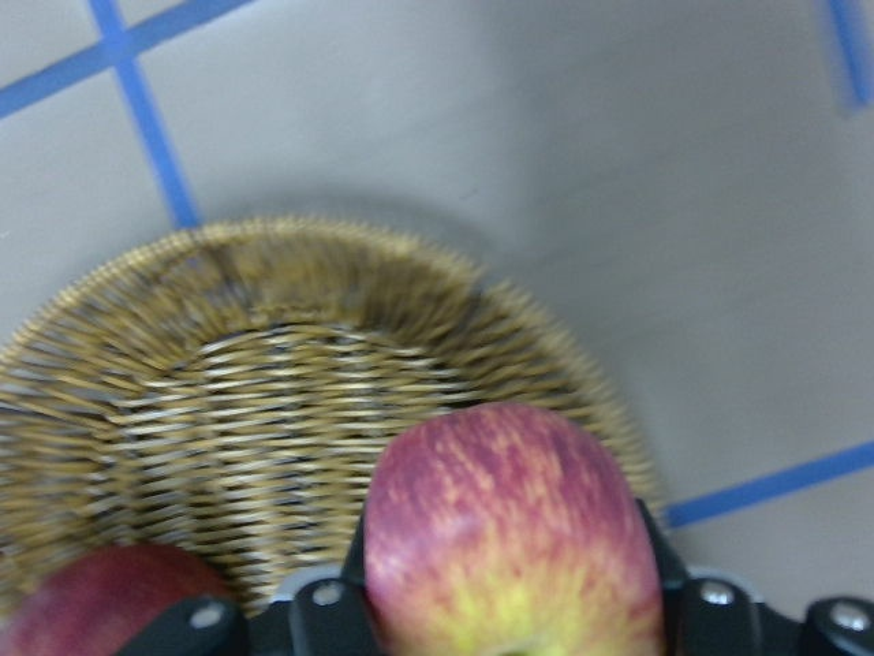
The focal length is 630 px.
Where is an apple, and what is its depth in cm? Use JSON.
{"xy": [508, 547], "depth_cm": 10.6}
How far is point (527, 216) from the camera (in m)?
0.257
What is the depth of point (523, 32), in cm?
24.9
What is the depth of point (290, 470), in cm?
25.9
